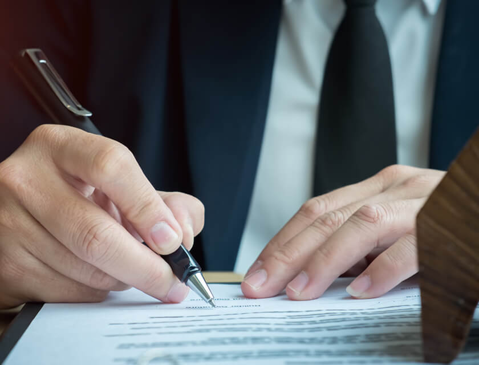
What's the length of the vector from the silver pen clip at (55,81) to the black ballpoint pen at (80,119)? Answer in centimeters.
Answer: approx. 2.0 cm
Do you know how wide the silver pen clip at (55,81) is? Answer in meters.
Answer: approx. 0.006 m
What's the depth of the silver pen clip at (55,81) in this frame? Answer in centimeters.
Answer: approx. 29.1 cm
